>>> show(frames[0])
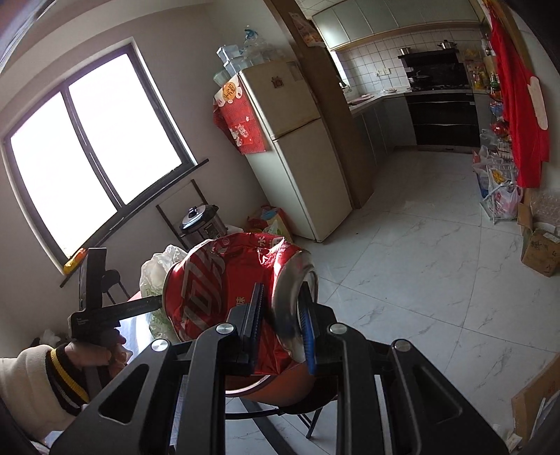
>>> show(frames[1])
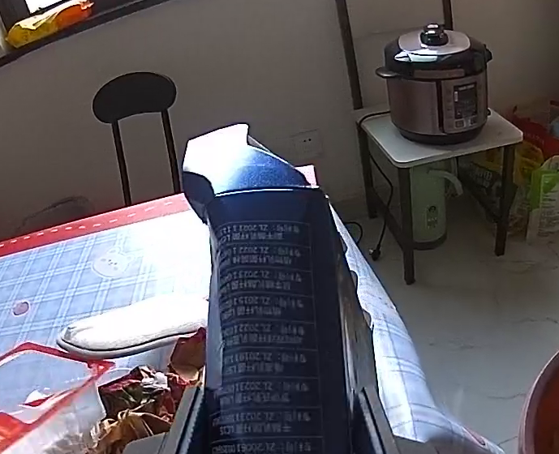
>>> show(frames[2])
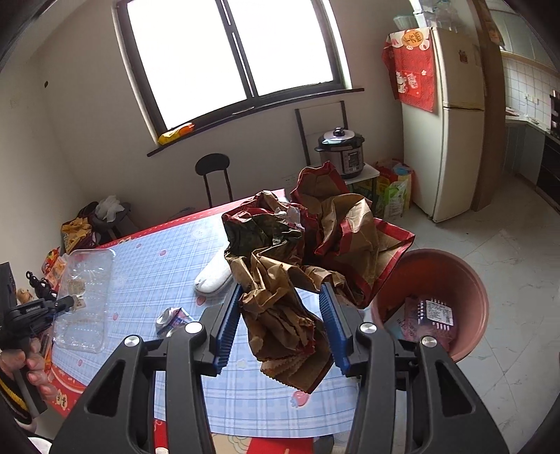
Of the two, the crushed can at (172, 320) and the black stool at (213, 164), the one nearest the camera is the crushed can.
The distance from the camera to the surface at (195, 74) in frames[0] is 1.3 metres.
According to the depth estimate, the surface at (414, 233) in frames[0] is 1.3 metres from the camera.
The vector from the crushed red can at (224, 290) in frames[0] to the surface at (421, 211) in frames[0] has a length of 1.8 metres.
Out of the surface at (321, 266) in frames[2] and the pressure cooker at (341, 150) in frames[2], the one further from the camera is the pressure cooker at (341, 150) in frames[2].
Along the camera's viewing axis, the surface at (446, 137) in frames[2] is 0.9 metres out.
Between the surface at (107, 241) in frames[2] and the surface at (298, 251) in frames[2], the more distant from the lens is the surface at (107, 241) in frames[2].
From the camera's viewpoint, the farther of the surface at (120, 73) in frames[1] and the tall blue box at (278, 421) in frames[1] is the surface at (120, 73) in frames[1].
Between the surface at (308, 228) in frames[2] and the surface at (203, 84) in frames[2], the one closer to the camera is the surface at (308, 228) in frames[2].
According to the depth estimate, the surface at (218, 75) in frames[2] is 1.2 metres from the camera.
